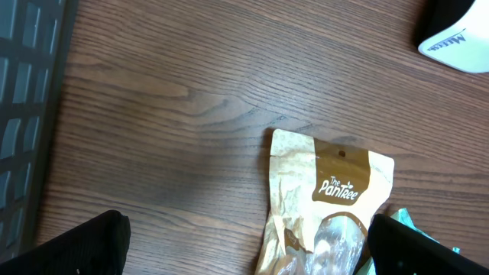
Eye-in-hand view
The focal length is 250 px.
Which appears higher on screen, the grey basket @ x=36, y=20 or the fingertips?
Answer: The grey basket @ x=36, y=20
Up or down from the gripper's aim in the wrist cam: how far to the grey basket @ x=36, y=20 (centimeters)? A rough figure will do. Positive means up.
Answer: +7
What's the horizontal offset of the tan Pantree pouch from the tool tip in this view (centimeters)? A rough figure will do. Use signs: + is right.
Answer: +8
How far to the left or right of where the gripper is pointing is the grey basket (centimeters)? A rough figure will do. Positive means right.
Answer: -13
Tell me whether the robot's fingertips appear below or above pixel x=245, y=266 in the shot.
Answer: Above
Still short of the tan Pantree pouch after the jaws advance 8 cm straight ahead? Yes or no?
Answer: Yes
